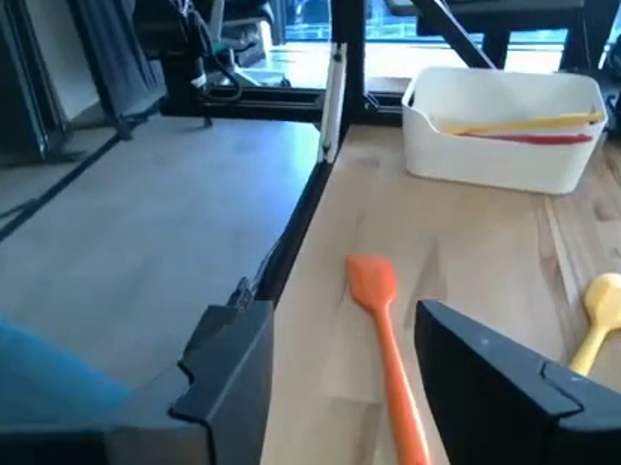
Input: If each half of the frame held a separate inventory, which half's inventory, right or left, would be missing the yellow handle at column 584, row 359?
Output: left
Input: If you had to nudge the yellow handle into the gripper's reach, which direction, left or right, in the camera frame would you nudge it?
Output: left
